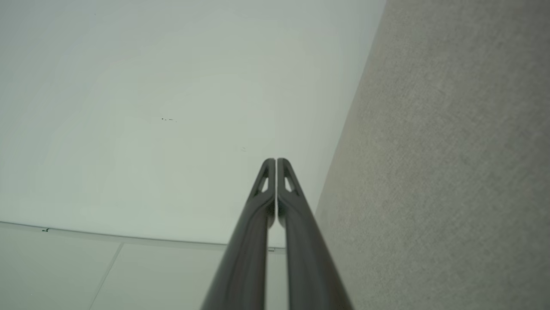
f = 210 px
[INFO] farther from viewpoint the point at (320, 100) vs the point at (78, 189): the point at (78, 189)
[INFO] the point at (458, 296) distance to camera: 15 centimeters
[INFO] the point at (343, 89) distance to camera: 59 centimeters
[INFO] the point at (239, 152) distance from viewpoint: 69 centimeters
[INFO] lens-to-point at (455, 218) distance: 16 centimeters
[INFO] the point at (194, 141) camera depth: 65 centimeters
